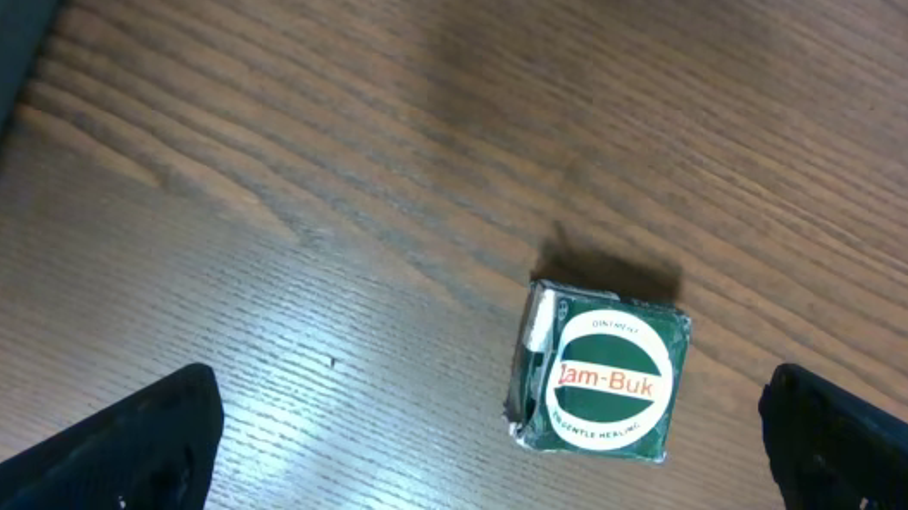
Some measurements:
Prompt: Which way is the mint-green packet from the fingertips, left or right, and how far? (in inches) Tell me briefly.
Response: 1.8 in to the right, approximately.

Prompt: The mint-green packet — how far ahead of the fingertips along the approach axis? (in inches) Tell me briefly.
Response: Around 3.9 in to go.

